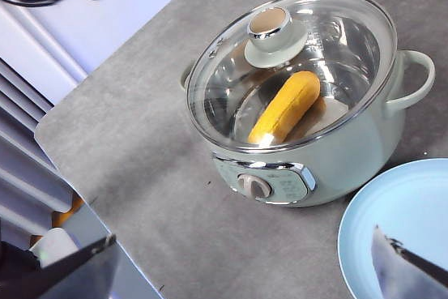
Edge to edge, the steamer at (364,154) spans 0.246 m.
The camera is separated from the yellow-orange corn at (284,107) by 0.441 m.
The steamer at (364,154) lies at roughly 0.380 m from the camera.
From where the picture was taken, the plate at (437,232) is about 0.382 m away.
